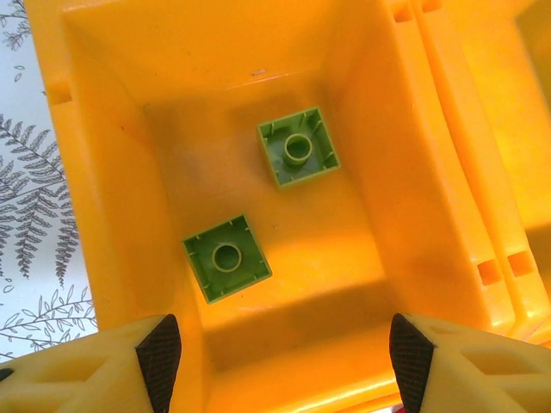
How long would a straight line from point (97,133) to point (223,347) be (mm)? Roughly is fine. Tell me briefly.
Best guess: 116 millimeters.
If I drew a straight line from point (462,273) to point (356,243), how long would it be (mm)? Roughly is fine. Tell me briefly.
approx 72 millimeters
What is the depth value of point (356,243) (mm)? Roughly is fine. Tell me briefly.
Looks like 176 millimeters.
What's the z-distance of point (488,58) from the camera (mm)? Roughly is fine. Answer in a sentence.
I'd estimate 191 millimeters.
